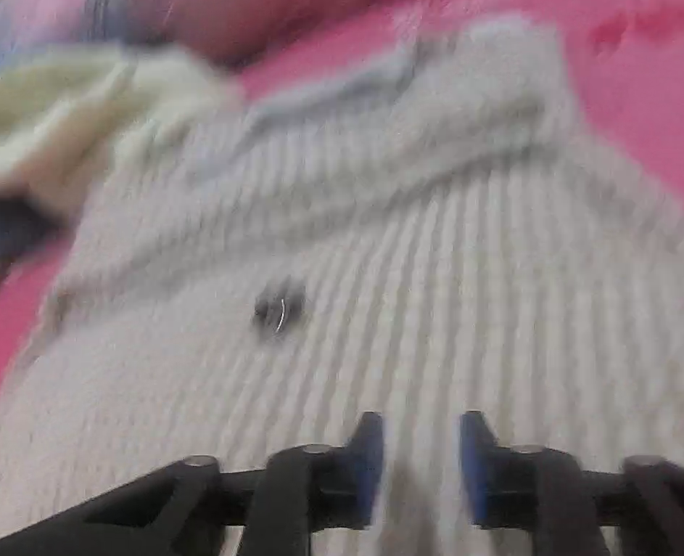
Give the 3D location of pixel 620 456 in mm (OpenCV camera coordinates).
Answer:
(84, 55, 144)

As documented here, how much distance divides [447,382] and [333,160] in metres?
0.19

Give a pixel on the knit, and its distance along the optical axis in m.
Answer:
(429, 307), 0.234 m

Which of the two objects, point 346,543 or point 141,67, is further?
point 141,67

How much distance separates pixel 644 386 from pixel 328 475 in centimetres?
12.3

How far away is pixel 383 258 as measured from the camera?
27.3cm

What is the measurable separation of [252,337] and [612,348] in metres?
0.17

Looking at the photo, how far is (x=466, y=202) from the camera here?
11.14 inches

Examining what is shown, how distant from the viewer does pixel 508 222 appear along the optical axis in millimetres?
258

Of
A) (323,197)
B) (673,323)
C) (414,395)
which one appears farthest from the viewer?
(323,197)

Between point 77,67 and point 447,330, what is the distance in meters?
0.58

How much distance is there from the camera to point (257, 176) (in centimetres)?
35.7

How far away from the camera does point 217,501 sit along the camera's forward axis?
8.2 centimetres

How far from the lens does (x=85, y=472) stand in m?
0.25

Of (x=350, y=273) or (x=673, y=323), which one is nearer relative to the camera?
(x=673, y=323)

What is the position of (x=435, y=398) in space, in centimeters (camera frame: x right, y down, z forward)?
(3.4, 4.4, 19.5)

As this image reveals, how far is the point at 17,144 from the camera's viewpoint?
0.53 m

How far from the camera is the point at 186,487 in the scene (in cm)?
8.0
